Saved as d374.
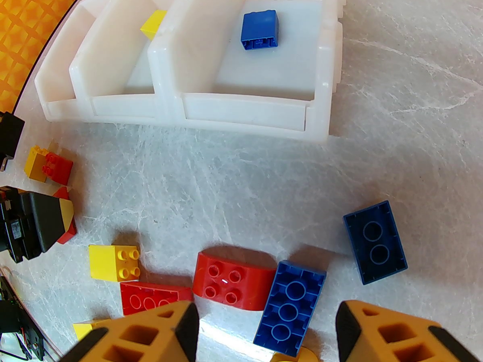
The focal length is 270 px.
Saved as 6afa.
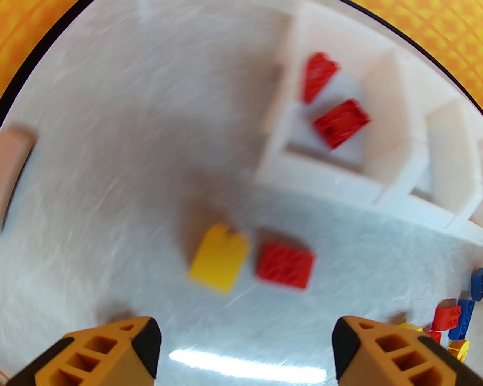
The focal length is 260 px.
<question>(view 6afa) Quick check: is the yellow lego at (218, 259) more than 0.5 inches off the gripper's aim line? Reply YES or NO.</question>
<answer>YES.</answer>
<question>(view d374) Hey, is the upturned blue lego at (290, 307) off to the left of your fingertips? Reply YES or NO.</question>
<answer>NO.</answer>
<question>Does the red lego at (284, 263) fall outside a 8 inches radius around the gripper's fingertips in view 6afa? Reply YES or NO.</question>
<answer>NO.</answer>
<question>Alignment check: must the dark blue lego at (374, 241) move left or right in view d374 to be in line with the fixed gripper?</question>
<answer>Left.</answer>
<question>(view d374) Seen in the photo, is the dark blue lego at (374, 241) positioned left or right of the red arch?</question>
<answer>Right.</answer>
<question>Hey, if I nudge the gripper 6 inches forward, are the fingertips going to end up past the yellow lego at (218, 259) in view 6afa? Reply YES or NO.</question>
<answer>YES.</answer>
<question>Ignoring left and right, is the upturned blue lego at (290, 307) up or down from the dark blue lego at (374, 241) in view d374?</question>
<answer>Down.</answer>
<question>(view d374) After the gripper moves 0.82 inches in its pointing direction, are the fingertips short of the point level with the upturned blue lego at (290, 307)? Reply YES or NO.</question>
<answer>YES.</answer>
